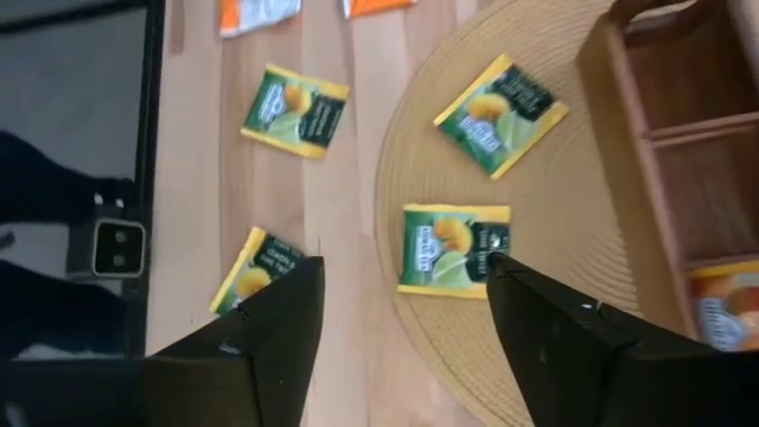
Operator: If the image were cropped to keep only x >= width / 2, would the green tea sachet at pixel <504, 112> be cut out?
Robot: No
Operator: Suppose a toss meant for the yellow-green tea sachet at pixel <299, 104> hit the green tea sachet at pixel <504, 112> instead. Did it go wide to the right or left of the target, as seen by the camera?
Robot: Right
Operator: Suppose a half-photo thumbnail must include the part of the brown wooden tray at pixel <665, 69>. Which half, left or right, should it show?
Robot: Right
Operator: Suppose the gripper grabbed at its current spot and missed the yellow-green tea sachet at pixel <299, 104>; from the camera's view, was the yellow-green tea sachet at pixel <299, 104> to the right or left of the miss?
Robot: Left
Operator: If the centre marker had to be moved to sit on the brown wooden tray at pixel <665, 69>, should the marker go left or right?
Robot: Right
